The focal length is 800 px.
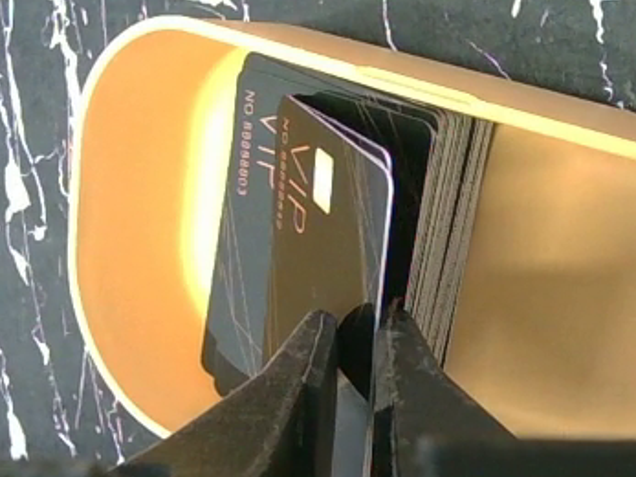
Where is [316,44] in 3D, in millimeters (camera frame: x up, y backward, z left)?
(41, -168, 0)

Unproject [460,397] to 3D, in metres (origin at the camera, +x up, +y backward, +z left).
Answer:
(-0.019, -0.096, -0.018)

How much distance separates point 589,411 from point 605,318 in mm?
22

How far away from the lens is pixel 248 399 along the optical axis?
0.328 feet

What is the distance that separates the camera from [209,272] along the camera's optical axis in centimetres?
22.5

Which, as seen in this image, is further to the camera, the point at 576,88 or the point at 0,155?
the point at 0,155

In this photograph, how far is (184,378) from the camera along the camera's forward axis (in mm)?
213

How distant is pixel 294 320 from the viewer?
0.174 m

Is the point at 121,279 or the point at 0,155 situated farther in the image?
the point at 0,155

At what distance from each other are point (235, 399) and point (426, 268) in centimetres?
6.7

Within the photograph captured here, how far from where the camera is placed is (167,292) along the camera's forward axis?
0.224m

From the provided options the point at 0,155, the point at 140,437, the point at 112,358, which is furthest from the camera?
the point at 0,155

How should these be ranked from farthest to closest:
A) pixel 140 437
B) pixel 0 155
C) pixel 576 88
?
1. pixel 0 155
2. pixel 140 437
3. pixel 576 88

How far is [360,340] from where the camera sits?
0.478 feet

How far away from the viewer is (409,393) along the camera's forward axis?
0.098m

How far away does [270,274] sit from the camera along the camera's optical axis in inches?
7.34

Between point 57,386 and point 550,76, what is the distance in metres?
0.228

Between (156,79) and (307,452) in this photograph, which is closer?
(307,452)

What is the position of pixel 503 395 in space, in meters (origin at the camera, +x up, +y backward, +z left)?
(-0.037, -0.185, -0.044)

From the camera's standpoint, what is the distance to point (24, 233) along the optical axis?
0.308 metres

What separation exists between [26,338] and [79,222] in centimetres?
12.9

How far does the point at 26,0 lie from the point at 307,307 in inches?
6.91

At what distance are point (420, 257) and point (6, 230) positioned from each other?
212 millimetres
